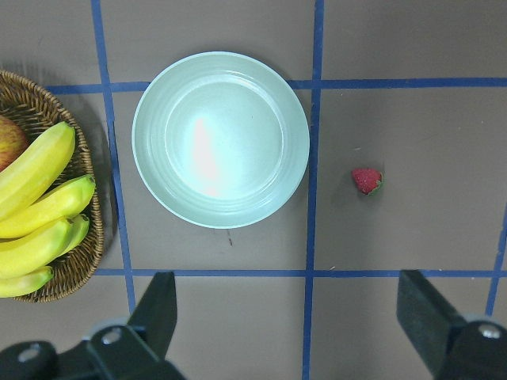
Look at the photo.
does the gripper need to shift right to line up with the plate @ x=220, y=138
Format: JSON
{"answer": false}
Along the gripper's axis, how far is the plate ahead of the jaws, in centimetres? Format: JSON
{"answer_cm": 28}
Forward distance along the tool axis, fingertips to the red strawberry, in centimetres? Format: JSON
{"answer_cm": 27}
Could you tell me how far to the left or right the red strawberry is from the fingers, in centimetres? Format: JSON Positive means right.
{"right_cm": 10}
